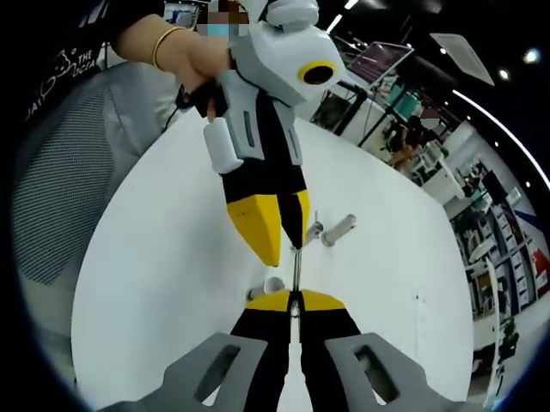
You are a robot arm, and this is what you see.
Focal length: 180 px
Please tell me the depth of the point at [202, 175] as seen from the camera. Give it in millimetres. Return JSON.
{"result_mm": 257}
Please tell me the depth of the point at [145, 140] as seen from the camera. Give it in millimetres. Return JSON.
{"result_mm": 248}
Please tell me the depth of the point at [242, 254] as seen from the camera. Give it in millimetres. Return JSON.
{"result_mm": 217}
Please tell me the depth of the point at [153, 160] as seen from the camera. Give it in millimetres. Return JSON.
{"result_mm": 232}
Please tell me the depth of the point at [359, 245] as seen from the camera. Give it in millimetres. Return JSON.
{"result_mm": 307}
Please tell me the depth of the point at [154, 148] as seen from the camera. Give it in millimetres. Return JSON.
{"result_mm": 244}
